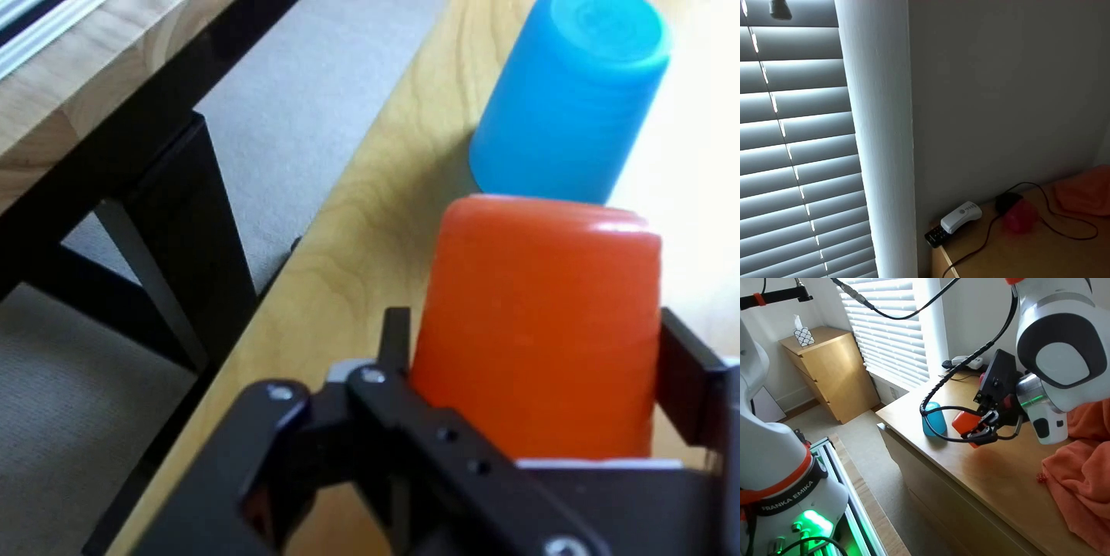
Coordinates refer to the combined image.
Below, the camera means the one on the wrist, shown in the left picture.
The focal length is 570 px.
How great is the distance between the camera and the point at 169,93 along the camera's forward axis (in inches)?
16.13

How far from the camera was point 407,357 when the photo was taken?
13.2cm

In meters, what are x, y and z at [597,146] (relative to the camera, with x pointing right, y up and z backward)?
(0.092, 0.053, -0.221)

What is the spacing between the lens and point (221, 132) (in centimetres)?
128.7

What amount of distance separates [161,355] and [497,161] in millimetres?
884

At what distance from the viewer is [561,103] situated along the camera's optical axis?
21.1 centimetres

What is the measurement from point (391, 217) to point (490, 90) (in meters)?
0.102

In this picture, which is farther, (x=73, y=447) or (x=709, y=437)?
(x=73, y=447)

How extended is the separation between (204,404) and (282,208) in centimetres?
99.8

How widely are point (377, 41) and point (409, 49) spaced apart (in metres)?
0.085

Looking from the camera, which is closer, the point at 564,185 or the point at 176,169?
the point at 564,185

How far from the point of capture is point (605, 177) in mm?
240

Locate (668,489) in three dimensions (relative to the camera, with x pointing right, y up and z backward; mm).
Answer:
(48, -34, -87)

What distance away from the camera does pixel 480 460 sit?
0.287ft

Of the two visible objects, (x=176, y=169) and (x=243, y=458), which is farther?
(x=176, y=169)

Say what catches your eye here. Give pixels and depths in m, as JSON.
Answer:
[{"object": "blue cup", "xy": [570, 116], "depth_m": 0.213}, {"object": "orange cup", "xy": [547, 300], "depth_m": 0.130}]

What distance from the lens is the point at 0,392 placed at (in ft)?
3.231

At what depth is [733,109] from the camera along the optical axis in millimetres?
307
